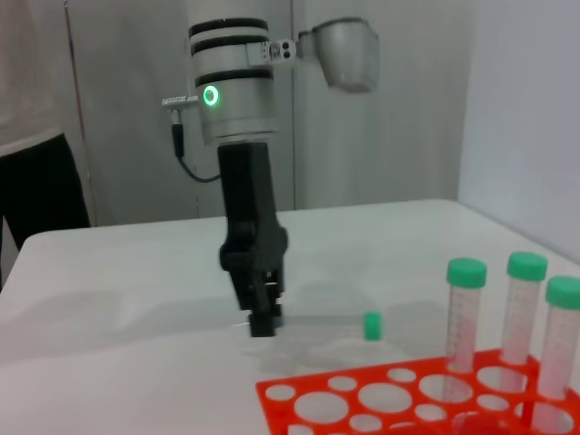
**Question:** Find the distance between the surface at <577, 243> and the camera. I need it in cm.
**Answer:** roughly 67.1 centimetres

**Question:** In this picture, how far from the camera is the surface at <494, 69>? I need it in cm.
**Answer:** roughly 78.1 centimetres

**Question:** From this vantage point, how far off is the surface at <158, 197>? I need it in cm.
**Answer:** roughly 169.7 centimetres

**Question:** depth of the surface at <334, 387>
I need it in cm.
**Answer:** roughly 33.2 centimetres

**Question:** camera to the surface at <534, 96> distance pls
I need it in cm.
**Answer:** roughly 71.5 centimetres

